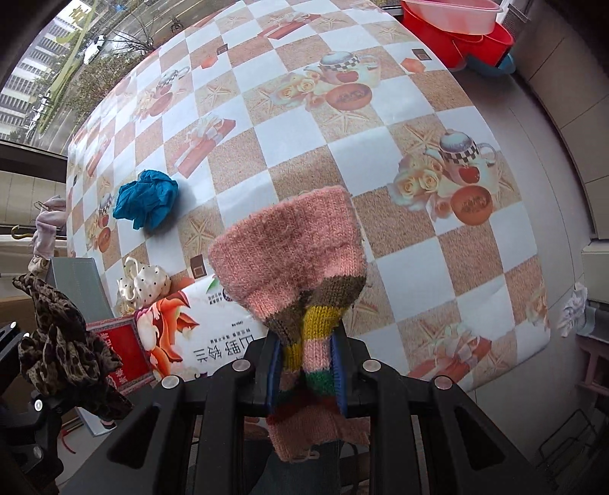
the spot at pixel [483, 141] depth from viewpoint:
7 inches
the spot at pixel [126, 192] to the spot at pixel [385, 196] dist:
11 inches
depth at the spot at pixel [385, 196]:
8 inches
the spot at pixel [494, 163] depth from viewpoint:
7 inches
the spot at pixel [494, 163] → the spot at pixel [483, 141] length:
1 inch
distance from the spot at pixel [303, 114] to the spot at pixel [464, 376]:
13 inches
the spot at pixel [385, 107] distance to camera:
8 inches
